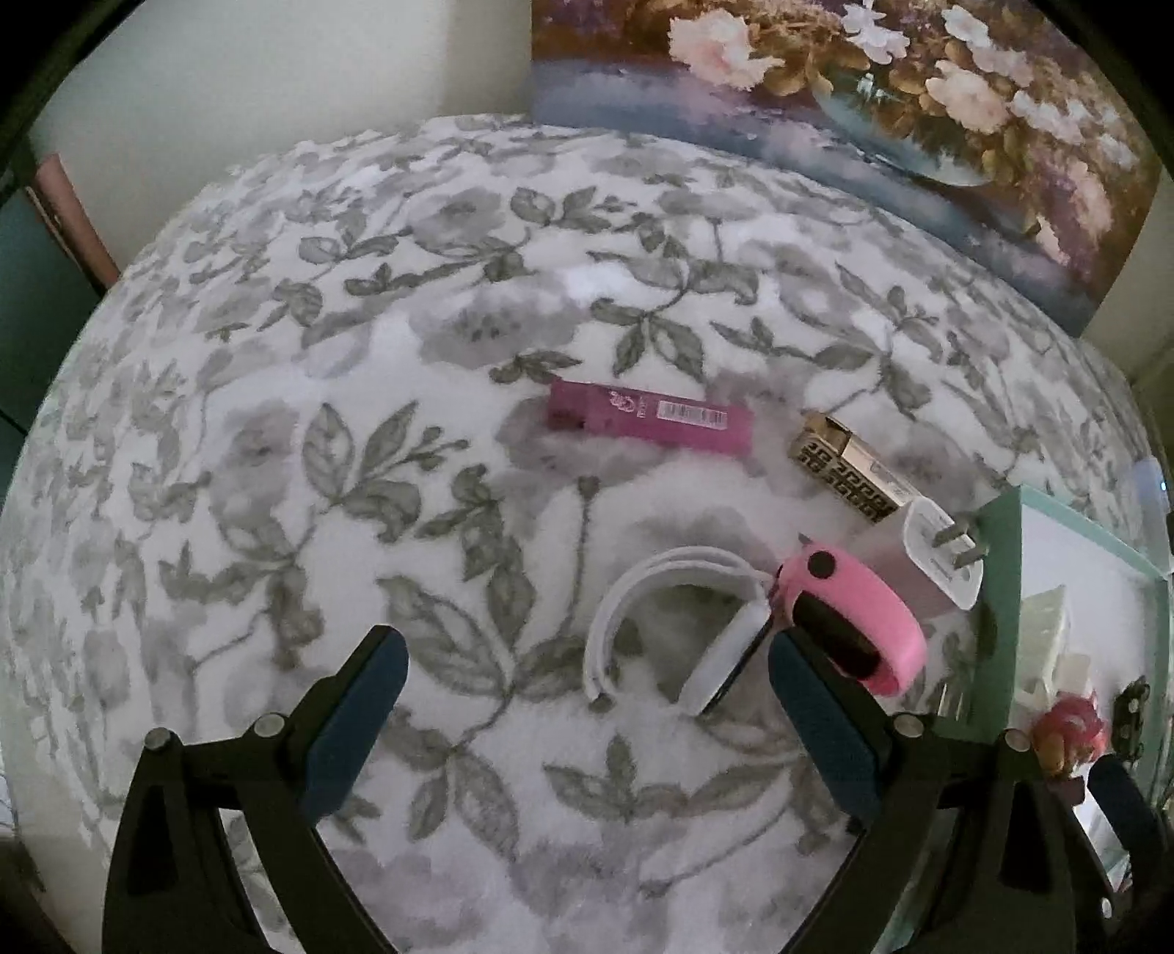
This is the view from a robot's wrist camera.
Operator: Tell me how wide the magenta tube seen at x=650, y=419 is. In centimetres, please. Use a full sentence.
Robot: In reality, the magenta tube seen at x=650, y=419 is 1.9 centimetres wide.
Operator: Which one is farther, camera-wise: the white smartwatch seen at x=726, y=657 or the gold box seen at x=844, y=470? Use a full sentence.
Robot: Of the pair the white smartwatch seen at x=726, y=657 and the gold box seen at x=844, y=470, the one farther out is the gold box.
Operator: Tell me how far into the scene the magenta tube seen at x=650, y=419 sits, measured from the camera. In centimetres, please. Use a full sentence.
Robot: Measured from the camera, the magenta tube seen at x=650, y=419 is 16.5 centimetres away.
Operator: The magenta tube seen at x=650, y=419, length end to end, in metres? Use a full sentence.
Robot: The longest side of the magenta tube seen at x=650, y=419 is approximately 0.081 metres.
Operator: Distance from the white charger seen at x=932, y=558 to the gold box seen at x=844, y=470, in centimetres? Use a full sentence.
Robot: The distance separating the gold box seen at x=844, y=470 and the white charger seen at x=932, y=558 is roughly 5.2 centimetres.
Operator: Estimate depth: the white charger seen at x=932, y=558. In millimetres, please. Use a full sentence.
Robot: Along the camera's viewing axis, the white charger seen at x=932, y=558 is 114 millimetres out.
